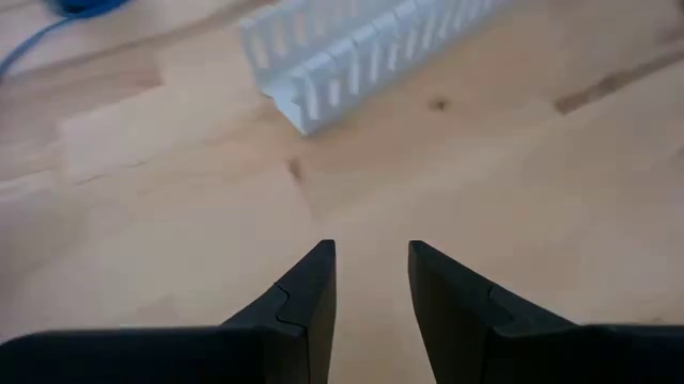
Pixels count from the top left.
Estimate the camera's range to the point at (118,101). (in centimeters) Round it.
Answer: about 21 cm
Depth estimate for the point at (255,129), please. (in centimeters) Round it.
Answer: about 20 cm
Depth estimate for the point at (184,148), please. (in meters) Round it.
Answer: about 0.19 m
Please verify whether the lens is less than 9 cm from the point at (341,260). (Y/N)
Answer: N
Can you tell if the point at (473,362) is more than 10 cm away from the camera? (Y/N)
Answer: N
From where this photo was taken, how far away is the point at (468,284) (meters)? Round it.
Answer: about 0.07 m
